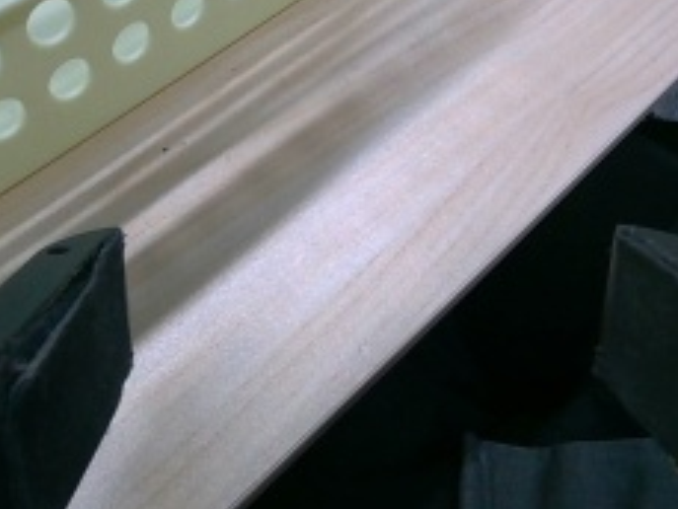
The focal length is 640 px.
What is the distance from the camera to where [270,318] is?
12.9 cm

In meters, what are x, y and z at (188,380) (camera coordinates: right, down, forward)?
(-0.029, 0.024, 0.122)

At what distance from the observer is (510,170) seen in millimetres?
153

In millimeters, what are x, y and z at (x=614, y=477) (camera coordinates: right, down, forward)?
(87, 71, 211)

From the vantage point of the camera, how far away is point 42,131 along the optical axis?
0.13 m

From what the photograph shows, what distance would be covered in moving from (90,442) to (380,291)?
0.225 feet

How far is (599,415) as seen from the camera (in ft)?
0.79

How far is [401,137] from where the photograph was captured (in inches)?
6.02

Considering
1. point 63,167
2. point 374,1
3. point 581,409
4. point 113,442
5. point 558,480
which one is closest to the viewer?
point 113,442

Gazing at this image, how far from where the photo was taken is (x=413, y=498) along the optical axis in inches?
8.33

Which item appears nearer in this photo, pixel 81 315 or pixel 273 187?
pixel 81 315

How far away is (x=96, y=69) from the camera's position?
0.13 meters

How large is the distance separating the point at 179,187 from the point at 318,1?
0.07 meters

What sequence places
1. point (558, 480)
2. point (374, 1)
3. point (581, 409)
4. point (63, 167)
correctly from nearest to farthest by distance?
point (63, 167) → point (374, 1) → point (558, 480) → point (581, 409)

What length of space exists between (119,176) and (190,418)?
5.5 centimetres

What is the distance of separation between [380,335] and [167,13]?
0.08 meters

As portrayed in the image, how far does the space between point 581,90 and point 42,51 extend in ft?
0.42

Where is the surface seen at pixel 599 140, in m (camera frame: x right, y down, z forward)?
(0.065, -0.028, 0.160)

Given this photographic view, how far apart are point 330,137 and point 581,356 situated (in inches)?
6.78

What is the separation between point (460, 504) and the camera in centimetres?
21.0

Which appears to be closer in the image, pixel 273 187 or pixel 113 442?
pixel 113 442

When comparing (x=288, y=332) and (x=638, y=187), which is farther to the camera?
(x=638, y=187)

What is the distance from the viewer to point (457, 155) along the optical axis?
153mm
